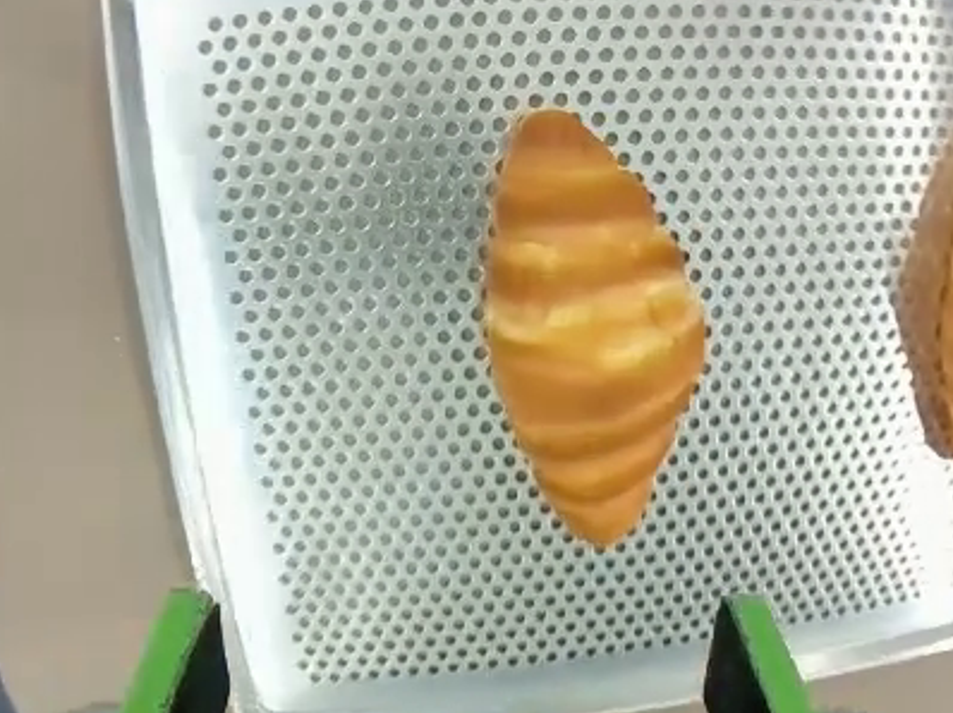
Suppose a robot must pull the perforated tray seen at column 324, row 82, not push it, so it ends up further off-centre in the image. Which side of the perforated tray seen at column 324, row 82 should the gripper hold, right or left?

left

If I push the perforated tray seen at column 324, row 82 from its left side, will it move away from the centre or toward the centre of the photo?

toward the centre

